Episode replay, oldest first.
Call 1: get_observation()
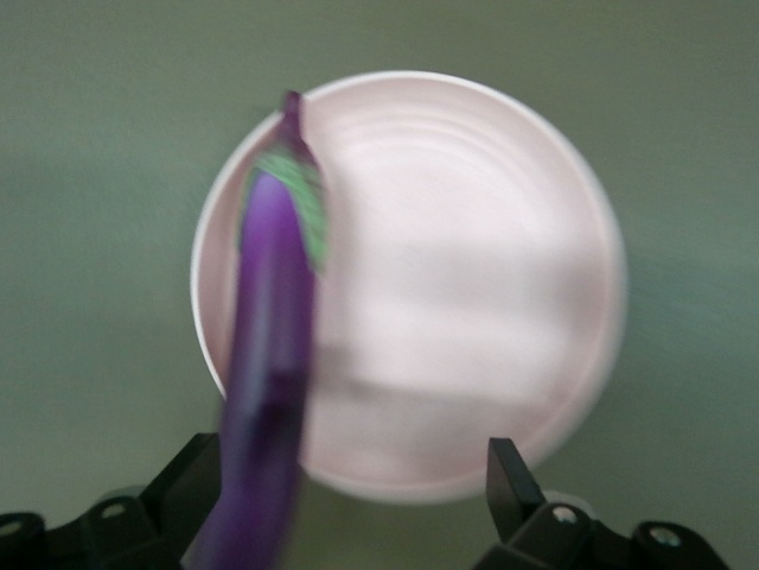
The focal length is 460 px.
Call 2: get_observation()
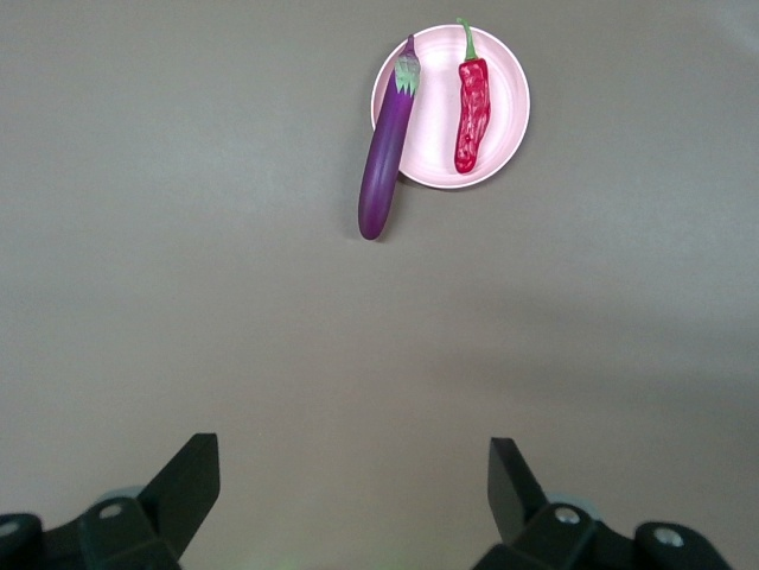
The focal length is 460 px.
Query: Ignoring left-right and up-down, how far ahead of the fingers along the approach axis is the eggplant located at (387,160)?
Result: 16 inches
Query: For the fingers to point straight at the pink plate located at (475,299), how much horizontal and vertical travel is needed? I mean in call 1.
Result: Right: 2 inches, then up: 2 inches
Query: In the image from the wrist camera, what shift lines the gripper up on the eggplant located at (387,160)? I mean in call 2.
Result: Right: 1 inch, then up: 7 inches
